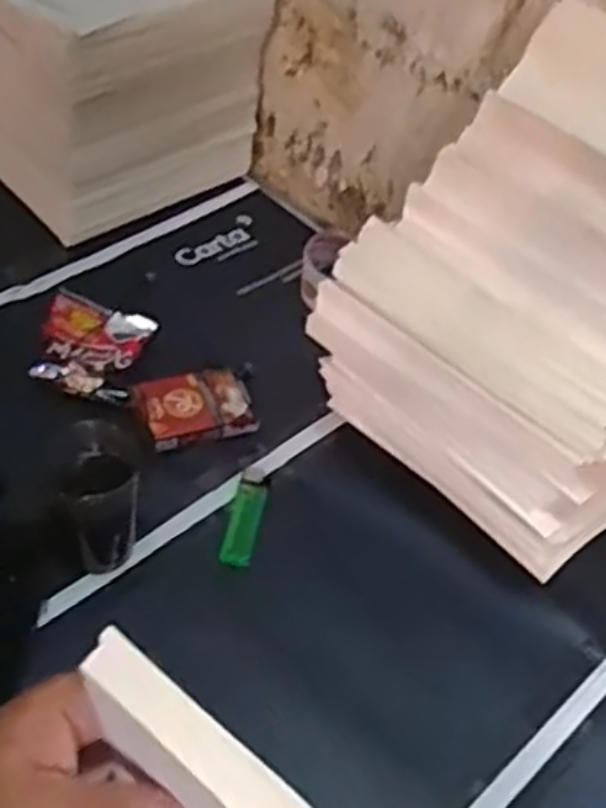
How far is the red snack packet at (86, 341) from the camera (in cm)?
76.0
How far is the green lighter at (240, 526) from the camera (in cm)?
68.5
